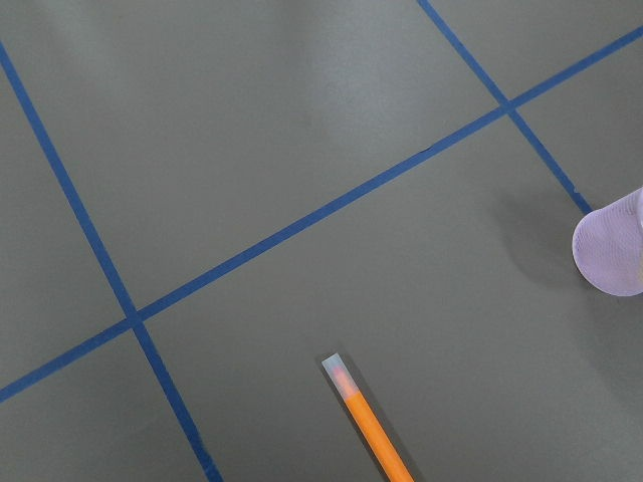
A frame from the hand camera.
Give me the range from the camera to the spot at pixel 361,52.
470 millimetres from the camera.
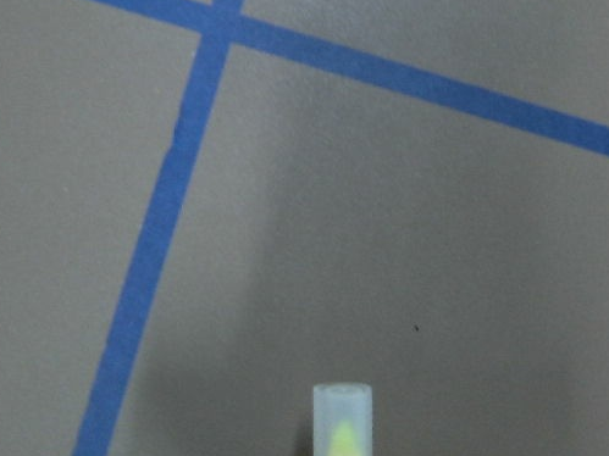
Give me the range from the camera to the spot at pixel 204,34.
186 millimetres from the camera.
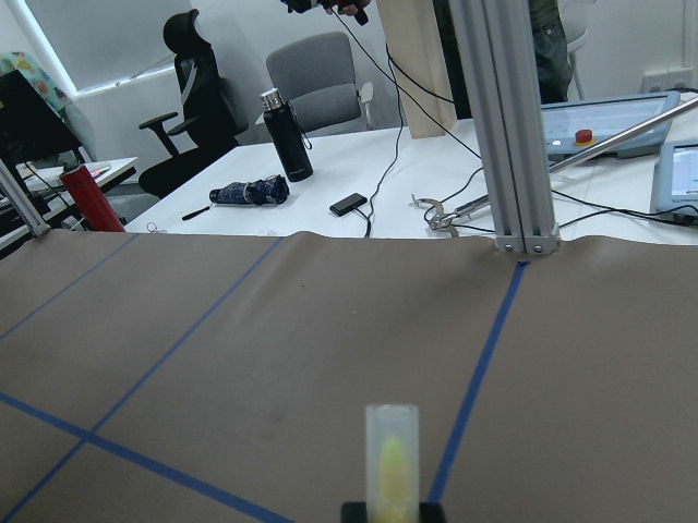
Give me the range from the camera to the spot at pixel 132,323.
748 millimetres from the camera.
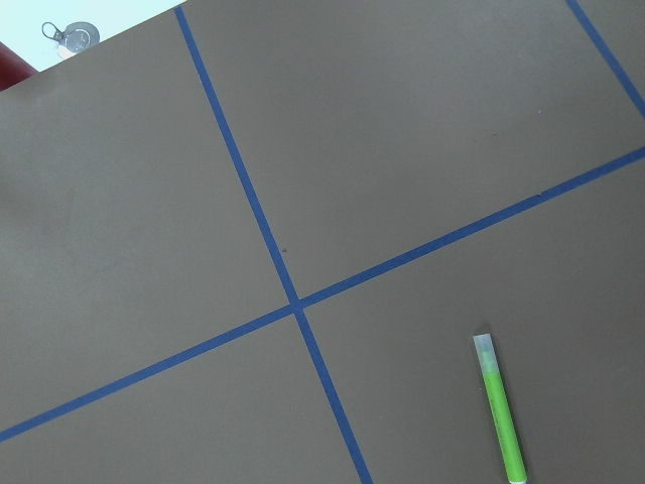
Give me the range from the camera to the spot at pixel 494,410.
423 millimetres from the camera.
